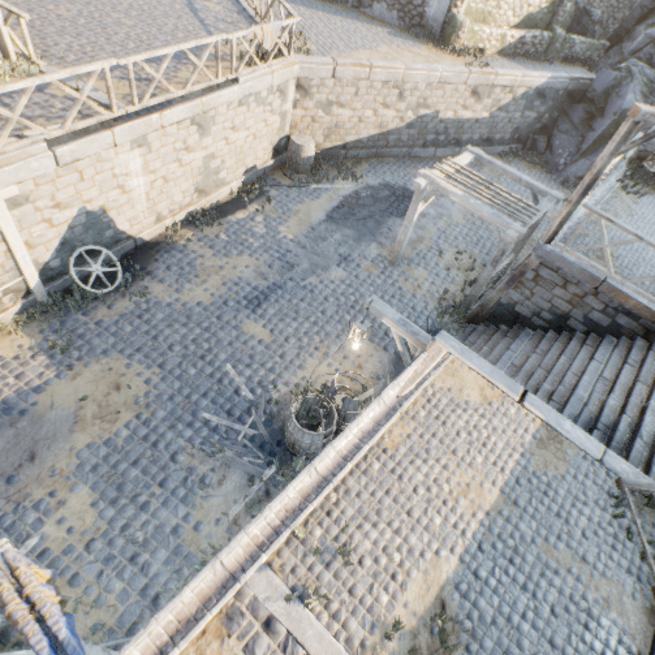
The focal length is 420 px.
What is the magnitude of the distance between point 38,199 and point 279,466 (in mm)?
7544

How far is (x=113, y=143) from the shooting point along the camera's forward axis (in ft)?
32.0

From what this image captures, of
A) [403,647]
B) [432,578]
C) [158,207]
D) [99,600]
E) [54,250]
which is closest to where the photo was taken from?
[403,647]

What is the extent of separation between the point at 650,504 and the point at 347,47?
1740 centimetres

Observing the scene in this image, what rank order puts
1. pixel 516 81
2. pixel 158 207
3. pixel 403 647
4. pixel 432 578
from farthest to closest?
1. pixel 516 81
2. pixel 158 207
3. pixel 432 578
4. pixel 403 647

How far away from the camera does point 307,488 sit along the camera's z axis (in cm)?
502

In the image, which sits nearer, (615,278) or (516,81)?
(615,278)

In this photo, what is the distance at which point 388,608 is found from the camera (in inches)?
171

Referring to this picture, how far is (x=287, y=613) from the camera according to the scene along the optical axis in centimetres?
412

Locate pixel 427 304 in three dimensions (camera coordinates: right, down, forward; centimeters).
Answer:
(306, -67, 1280)

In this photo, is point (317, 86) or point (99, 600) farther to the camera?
point (317, 86)

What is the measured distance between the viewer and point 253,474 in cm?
828

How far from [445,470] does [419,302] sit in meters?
7.76

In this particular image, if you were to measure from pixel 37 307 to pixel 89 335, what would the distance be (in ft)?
4.57

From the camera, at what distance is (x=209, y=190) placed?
44.9ft

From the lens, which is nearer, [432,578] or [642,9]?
[432,578]

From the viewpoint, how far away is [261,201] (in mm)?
14687

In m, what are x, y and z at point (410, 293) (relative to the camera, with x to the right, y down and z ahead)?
(2.58, -1.00, 12.97)

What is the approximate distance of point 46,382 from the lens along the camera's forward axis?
8798mm

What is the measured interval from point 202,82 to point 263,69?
8.14 feet

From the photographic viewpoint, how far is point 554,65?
68.5 ft

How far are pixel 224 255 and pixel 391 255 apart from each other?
205 inches

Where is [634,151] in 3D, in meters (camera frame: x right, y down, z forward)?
(9.91, -5.61, 13.85)
